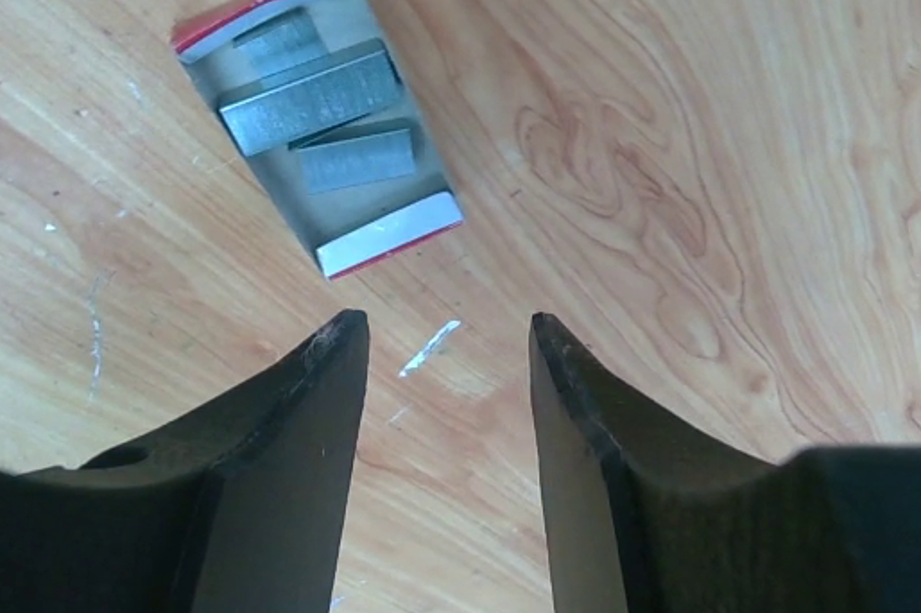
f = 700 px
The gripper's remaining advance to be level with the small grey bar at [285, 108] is 0.03 m.
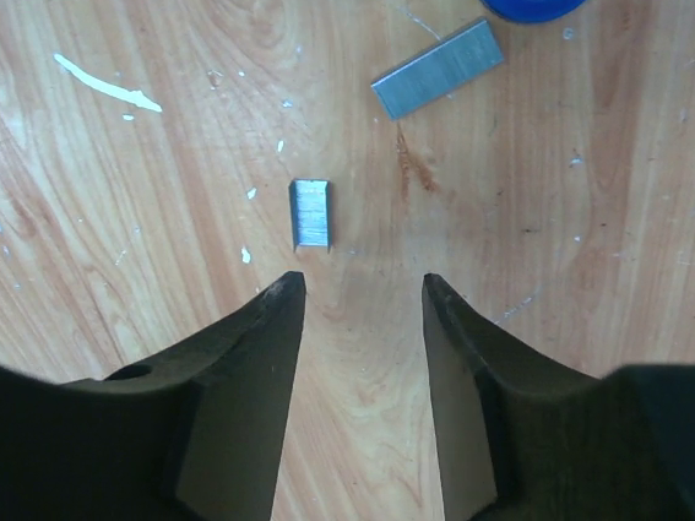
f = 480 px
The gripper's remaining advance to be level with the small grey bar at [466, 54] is 0.04 m.
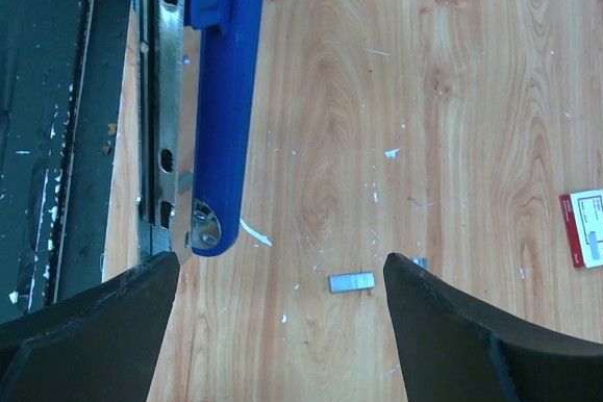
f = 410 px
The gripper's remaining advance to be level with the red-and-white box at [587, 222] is 0.15 m.
